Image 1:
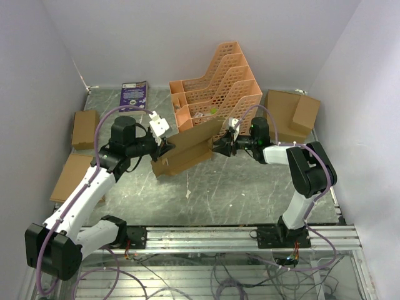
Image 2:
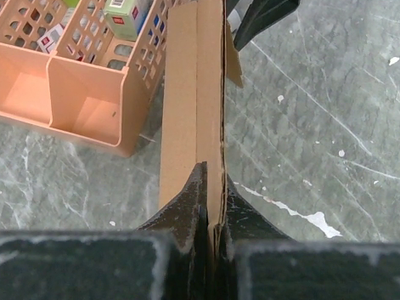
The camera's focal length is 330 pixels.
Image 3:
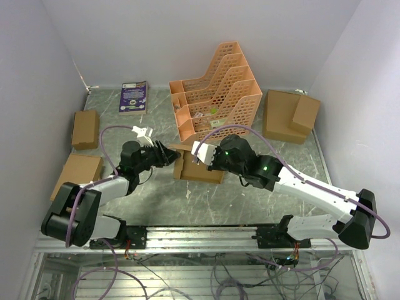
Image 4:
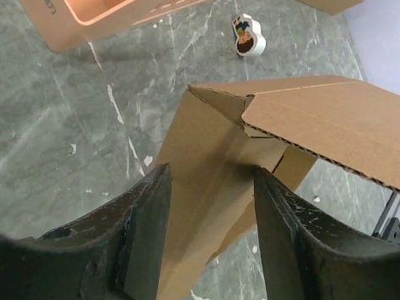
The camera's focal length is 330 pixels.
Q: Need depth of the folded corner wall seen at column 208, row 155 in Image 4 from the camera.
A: 138 millimeters
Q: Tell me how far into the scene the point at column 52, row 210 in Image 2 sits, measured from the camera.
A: 379 millimeters
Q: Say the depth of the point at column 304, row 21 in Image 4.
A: 514 millimeters
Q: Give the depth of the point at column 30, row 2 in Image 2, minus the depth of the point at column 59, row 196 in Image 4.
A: 180 millimeters
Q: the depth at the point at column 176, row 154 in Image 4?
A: 153 millimeters
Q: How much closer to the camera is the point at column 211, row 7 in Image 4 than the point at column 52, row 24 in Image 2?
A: 80 millimeters
